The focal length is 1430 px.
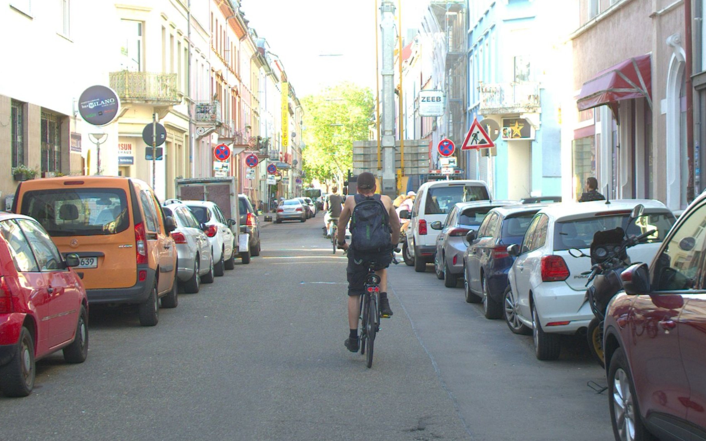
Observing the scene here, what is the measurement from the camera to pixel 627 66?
28.8 meters

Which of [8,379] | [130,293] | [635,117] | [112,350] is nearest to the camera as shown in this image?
[8,379]

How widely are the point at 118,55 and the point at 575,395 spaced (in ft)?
128

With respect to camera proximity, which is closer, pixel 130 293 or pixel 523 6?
pixel 130 293

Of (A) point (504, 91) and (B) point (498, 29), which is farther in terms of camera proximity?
(B) point (498, 29)

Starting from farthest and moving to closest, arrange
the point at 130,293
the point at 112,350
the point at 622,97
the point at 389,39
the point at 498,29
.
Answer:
1. the point at 389,39
2. the point at 498,29
3. the point at 622,97
4. the point at 130,293
5. the point at 112,350

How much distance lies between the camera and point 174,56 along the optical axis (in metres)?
50.7

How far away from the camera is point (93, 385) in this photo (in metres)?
12.0

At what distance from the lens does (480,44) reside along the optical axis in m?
61.4

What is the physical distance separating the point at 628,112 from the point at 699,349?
22.3 m

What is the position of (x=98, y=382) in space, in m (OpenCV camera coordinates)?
(-2.17, 1.38, 12.19)

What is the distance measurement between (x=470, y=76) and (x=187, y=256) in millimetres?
42793

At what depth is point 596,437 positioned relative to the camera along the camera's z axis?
30.8 ft

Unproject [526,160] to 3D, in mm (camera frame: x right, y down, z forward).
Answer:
(6091, -2101, 50058)

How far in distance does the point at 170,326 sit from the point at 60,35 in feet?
50.8

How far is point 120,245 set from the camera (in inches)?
652

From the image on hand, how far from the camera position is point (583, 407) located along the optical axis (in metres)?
10.9

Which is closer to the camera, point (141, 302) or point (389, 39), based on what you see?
point (141, 302)

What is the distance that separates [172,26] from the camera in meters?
50.6

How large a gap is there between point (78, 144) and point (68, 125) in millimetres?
514

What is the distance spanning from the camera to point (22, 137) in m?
27.5

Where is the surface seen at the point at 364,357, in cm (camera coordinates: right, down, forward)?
(11, 133, 1395)

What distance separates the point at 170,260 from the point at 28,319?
6.37 meters
